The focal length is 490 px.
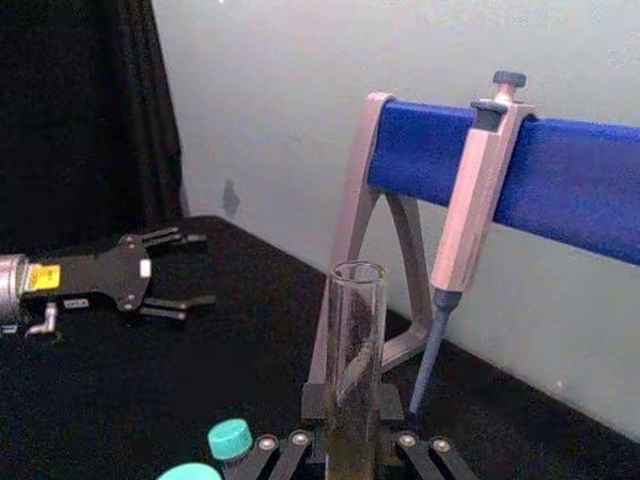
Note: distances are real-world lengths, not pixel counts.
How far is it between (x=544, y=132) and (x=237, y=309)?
16.98 inches

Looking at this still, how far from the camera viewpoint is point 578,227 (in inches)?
10.48

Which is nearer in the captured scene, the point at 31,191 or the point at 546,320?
the point at 546,320

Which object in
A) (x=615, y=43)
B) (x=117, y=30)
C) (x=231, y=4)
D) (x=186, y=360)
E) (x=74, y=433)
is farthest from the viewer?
(x=117, y=30)

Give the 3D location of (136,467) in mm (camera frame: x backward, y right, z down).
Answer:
(-385, -146, 181)

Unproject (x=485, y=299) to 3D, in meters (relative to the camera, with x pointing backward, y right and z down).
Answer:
(-0.484, 0.166, 0.060)

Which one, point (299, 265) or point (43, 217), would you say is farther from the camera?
point (43, 217)

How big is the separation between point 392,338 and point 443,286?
0.250 m

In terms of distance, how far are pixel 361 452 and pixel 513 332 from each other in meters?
0.371

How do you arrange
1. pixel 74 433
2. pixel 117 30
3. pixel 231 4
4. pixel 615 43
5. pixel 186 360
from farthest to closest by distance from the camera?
pixel 117 30 > pixel 231 4 > pixel 186 360 > pixel 74 433 > pixel 615 43

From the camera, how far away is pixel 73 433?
1.373 ft

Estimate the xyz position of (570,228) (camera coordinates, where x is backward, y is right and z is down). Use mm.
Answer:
(-270, 141, -6)

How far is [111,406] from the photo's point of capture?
17.69 inches

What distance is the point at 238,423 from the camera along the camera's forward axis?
0.257 metres

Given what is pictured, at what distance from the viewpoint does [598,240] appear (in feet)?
0.848

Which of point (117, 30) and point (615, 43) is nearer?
point (615, 43)

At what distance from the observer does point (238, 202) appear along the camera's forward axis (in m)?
0.866

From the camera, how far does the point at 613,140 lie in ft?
0.828

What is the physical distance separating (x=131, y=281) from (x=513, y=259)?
339 mm

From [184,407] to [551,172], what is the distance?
0.366 m

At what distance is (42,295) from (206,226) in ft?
1.669

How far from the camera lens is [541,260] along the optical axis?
0.424 meters

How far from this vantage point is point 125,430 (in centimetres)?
42.2
